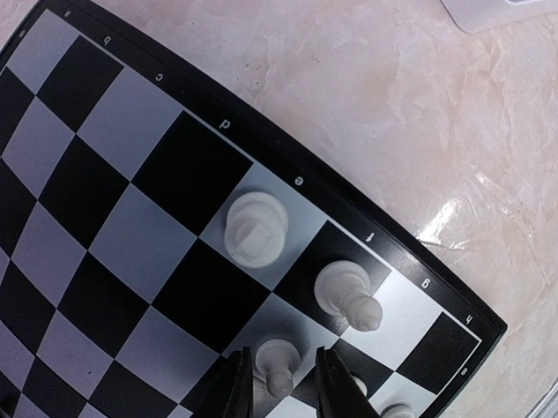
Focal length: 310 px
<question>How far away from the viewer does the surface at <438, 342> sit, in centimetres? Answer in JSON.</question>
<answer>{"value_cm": 11.2}</answer>
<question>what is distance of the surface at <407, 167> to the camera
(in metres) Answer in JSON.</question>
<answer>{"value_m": 0.125}</answer>
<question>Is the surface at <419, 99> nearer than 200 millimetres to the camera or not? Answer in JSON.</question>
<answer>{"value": true}</answer>
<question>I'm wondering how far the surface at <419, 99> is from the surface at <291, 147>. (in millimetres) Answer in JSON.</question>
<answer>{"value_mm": 68}</answer>
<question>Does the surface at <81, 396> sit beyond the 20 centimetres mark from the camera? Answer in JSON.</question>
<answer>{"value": false}</answer>
